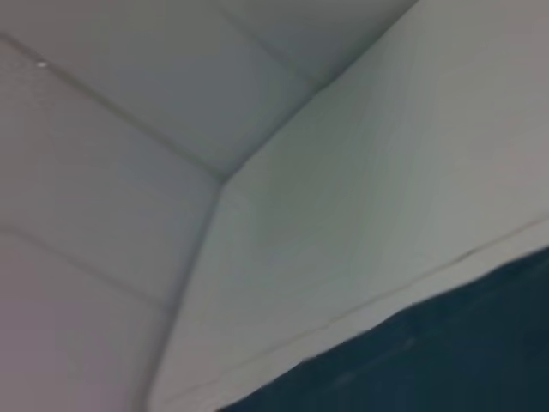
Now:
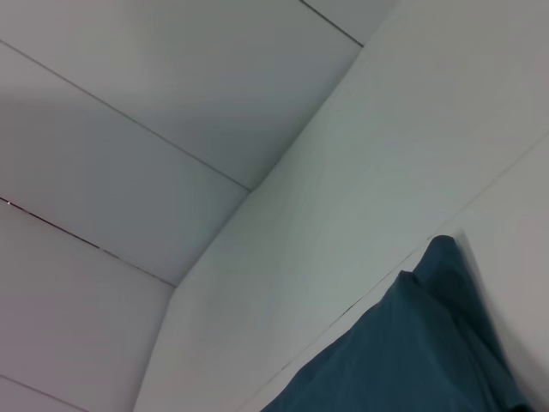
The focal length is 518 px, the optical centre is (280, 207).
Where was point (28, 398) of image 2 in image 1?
[76, 276]
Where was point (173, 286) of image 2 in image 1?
[225, 177]
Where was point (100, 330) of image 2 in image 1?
[149, 216]
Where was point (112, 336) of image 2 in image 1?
[161, 224]
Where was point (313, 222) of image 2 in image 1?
[410, 140]
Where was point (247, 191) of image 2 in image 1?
[316, 88]
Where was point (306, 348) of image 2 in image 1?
[401, 290]
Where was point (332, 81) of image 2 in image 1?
out of view
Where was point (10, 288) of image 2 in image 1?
[60, 162]
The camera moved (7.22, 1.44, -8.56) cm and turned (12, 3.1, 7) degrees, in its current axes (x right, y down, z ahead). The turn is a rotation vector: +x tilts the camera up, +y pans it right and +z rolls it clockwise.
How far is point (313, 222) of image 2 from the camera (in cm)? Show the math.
Match in image 1: (410, 140)
Lens distortion: small
With the camera's turn undone = (410, 140) rotated by (-12, -3.1, -7) degrees = (377, 235)
Parallax in x = 377 - 313 = 64 px
Pixels from centre = 377 - 280 = 97 px
Depth = (focal length × move right - pixels from centre × move ahead) / parallax = (518 × 7.22 - 97 × (-8.56)) / 64 = (3739.96 - (-830.32)) / 64 = 4570.28 / 64 = 71.4 cm
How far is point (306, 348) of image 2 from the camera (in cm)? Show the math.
Match in image 1: (401, 290)
Lens distortion: small
With the camera's turn undone = (401, 290) rotated by (-12, -3.1, -7) degrees = (394, 390)
Parallax in x = 394 - 306 = 88 px
Pixels from centre = 394 - 280 = 114 px
Depth = (focal length × move right - pixels from centre × move ahead) / parallax = (518 × 7.22 - 114 × (-8.56)) / 88 = (3739.96 - (-975.84)) / 88 = 4715.8 / 88 = 53.6 cm
